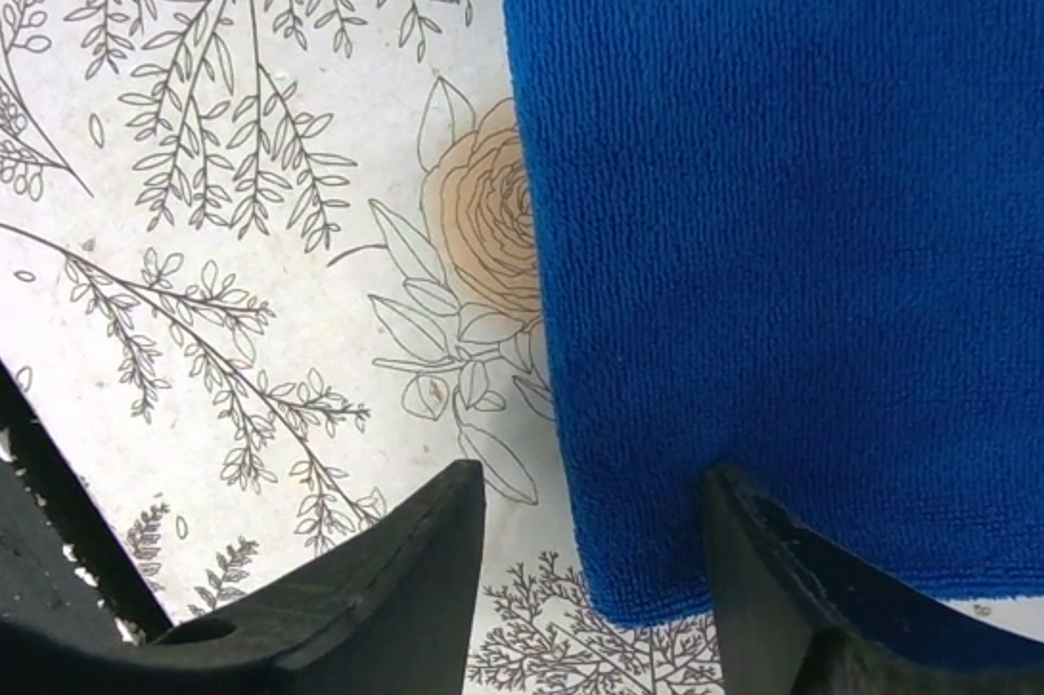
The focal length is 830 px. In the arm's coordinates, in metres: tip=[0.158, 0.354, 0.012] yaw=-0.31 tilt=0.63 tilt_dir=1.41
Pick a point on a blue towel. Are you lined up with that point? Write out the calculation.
Blue towel: pixel (962, 157)
Where the gripper would land if it went straight down: (591, 474)
Gap right in the picture ≈ 0.059 m
Gap up in the picture ≈ 0.056 m
Picture right, in the arm's axes = (cos(yaw), sin(yaw)) = (cos(-0.31), sin(-0.31)) = (0.952, -0.305)
Picture up, in the arm's axes = (-sin(yaw), cos(yaw)) = (0.305, 0.952)
Move = gap right · picture right + gap up · picture up = 0.059 · (0.952, -0.305) + 0.056 · (0.305, 0.952) = (0.073, 0.035) m
New position = tip + move = (0.158, 0.354) + (0.073, 0.035) = (0.231, 0.389) m
Distance to move = √(0.073² + 0.035²) = 0.081 m
Lined up (within 0.02 m)? 0.081 ≥ 0.02, so no
